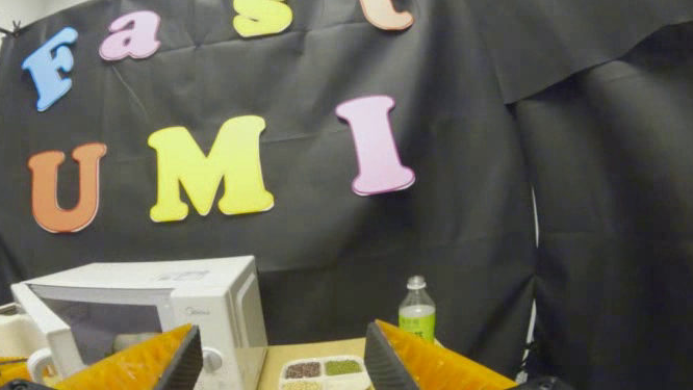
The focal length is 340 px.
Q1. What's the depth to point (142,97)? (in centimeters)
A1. 83.2

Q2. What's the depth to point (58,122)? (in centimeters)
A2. 76.4

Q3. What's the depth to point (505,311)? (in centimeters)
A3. 91.0

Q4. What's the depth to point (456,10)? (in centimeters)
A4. 97.3

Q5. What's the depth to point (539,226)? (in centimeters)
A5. 88.8

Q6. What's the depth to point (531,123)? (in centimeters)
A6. 85.4

